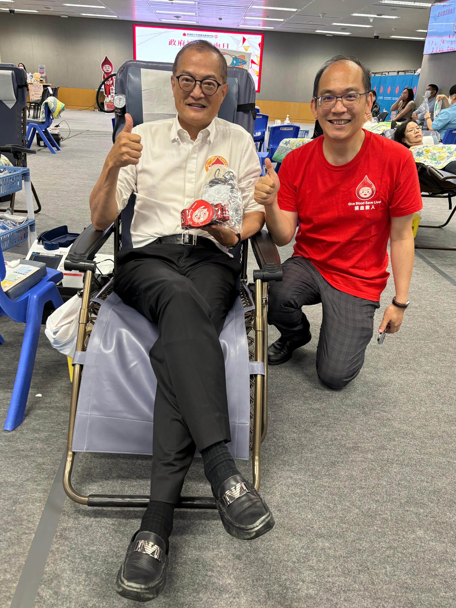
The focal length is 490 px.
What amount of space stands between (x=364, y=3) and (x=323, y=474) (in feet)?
42.8

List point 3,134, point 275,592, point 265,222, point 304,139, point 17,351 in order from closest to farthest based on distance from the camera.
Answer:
1. point 275,592
2. point 265,222
3. point 17,351
4. point 3,134
5. point 304,139

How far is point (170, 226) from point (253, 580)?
44.6 inches

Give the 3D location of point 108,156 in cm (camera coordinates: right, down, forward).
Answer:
(-36, -44, 147)

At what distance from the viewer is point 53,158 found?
23.7ft

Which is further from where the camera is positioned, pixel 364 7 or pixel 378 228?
pixel 364 7

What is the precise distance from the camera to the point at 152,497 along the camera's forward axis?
46.9 inches

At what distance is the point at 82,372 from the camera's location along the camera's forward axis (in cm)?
140

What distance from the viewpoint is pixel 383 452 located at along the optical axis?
1.72 metres

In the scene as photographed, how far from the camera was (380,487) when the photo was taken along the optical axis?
1.55 meters

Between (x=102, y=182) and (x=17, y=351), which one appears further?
(x=17, y=351)

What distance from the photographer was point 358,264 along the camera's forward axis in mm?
1985

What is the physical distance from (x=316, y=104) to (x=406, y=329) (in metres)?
1.42

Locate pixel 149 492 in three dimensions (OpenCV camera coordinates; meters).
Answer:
(-0.23, 0.56, 1.45)

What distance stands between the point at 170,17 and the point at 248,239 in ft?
57.7

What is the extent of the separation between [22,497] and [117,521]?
29 cm

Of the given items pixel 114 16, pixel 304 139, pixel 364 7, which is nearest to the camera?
pixel 304 139

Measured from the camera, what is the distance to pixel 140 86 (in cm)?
188

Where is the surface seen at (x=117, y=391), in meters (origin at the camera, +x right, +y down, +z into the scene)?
(-0.31, 0.25, 1.38)

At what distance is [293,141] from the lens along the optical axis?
520 centimetres

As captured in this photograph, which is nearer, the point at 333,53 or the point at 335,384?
the point at 335,384

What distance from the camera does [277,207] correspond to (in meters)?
1.73

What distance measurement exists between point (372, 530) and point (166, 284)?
0.92 metres
